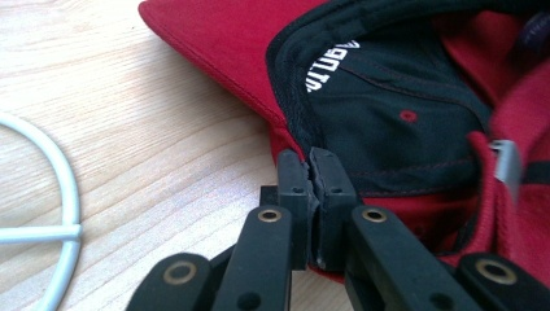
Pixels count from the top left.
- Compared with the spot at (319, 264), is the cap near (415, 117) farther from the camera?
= yes
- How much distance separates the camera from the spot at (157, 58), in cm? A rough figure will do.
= 17
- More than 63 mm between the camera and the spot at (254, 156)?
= yes
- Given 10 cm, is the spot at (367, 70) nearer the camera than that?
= no
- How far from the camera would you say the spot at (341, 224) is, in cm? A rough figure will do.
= 8
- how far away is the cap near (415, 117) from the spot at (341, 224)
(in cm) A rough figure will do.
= 10
